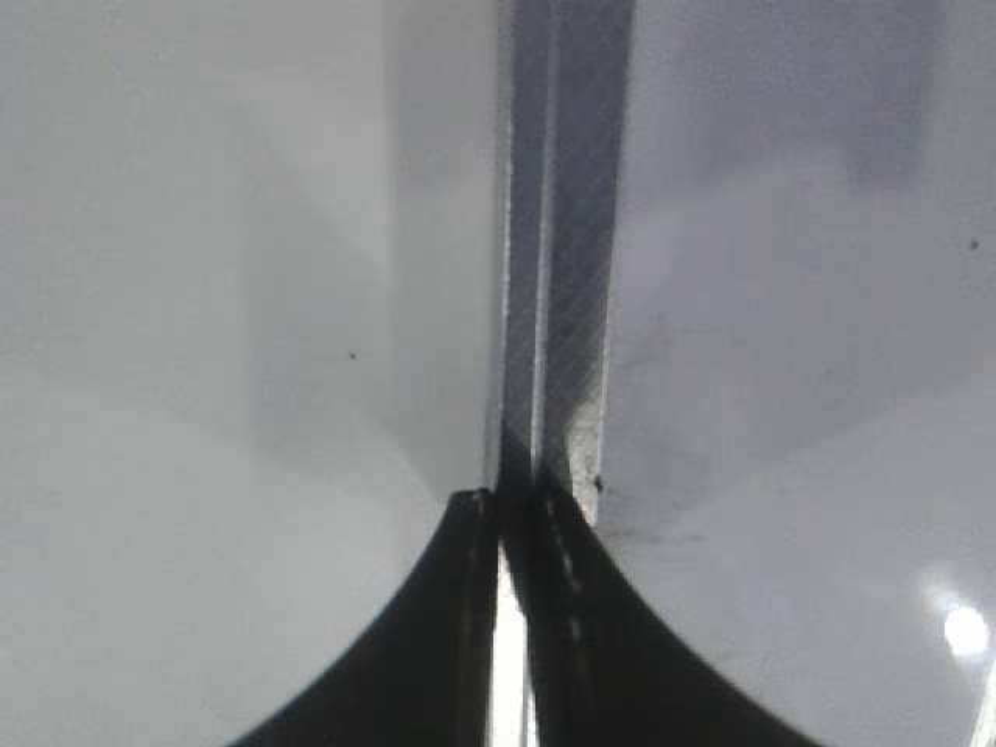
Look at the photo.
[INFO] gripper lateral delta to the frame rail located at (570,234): Right by 0.3 inches.
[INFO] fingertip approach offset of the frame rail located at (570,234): 0.4 inches.
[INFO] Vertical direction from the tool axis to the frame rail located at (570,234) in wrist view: Up.
